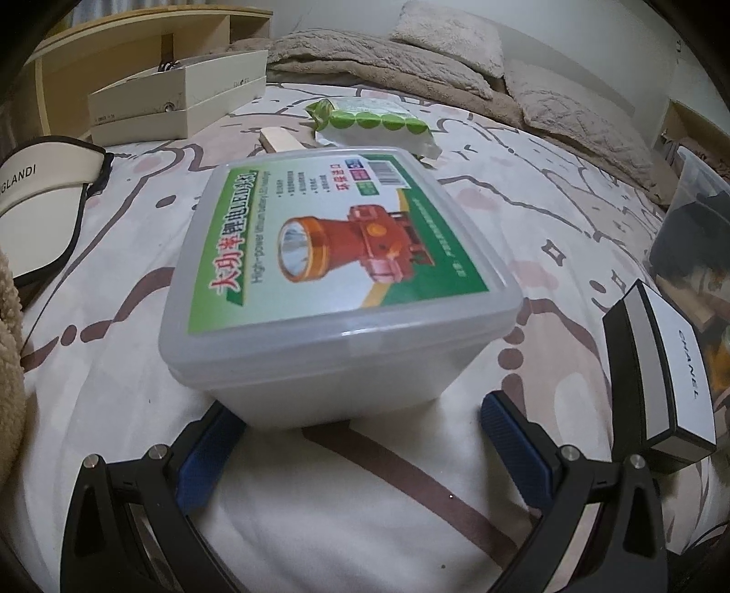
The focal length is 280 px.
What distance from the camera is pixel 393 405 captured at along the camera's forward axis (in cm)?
10.0

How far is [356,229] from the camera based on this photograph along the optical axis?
76 millimetres

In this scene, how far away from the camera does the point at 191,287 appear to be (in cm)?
6.1

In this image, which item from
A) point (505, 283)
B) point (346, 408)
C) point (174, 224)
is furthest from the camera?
point (174, 224)

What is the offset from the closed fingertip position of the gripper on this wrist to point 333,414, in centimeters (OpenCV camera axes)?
(-1.0, 0.0, -3.8)

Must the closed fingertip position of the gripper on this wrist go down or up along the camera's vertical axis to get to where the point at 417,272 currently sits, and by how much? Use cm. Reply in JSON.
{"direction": "up", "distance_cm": 4.5}

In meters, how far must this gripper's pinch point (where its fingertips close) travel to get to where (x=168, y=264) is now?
0.132

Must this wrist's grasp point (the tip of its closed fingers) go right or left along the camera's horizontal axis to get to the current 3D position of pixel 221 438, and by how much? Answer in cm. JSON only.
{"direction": "left", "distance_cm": 4.8}

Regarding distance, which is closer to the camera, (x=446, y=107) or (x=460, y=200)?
(x=460, y=200)

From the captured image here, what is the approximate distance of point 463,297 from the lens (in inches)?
2.48

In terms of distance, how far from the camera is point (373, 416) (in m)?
0.104

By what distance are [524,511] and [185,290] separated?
0.465 ft

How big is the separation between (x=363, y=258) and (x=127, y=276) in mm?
156

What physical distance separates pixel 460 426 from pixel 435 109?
0.636m

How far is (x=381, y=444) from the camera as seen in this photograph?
97 mm

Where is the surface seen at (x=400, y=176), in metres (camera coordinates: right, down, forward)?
(0.014, -0.051, 0.096)

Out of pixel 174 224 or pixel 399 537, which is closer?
pixel 399 537

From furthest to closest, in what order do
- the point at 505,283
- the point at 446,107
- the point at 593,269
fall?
the point at 446,107 > the point at 593,269 > the point at 505,283

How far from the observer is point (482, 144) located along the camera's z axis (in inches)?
14.47

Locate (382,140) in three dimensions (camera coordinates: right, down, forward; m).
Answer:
(0.021, -0.178, 0.250)

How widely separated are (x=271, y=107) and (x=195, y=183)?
318 mm

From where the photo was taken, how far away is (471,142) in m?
0.363

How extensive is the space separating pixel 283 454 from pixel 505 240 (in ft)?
0.677

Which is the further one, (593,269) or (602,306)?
(593,269)

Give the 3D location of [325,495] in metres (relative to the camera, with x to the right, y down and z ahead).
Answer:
(-0.013, 0.063, 0.083)

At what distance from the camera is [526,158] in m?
0.373

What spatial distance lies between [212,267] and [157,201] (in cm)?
20.0
